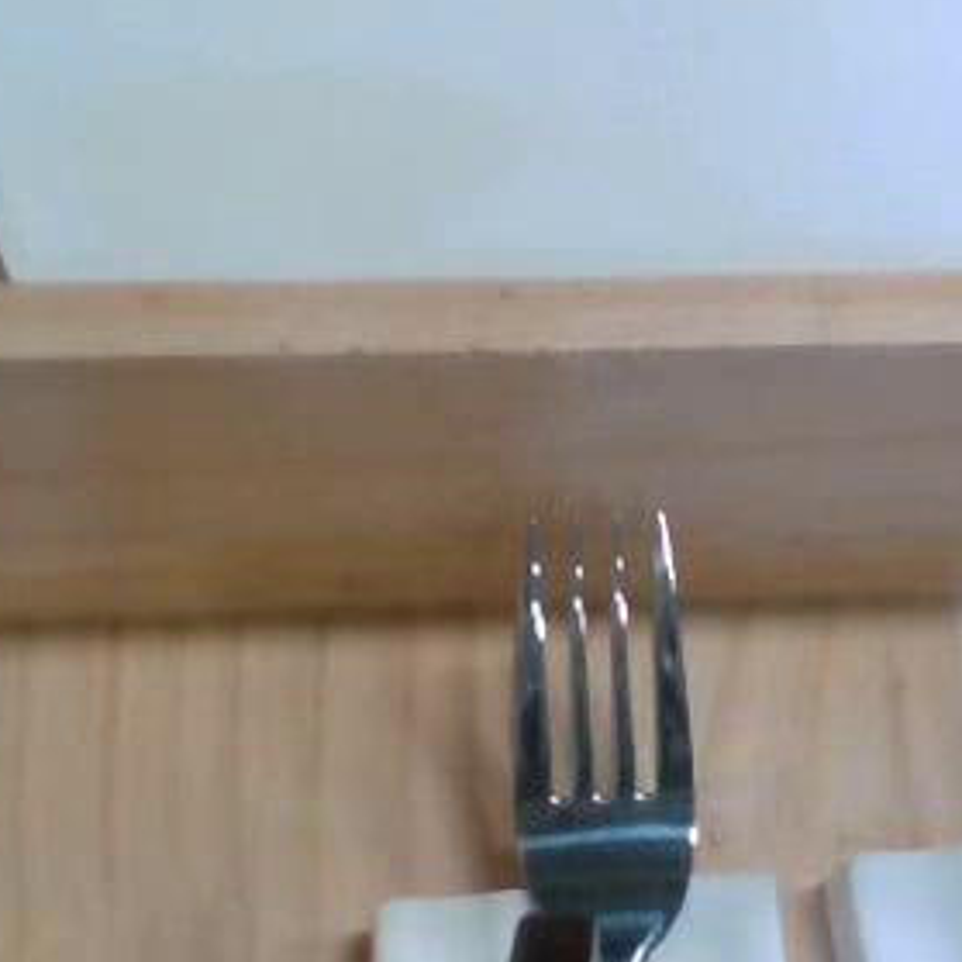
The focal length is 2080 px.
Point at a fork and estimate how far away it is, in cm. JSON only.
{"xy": [608, 856], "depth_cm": 37.6}
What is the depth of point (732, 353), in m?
0.351
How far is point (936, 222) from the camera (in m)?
0.499
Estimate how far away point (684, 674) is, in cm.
42.4
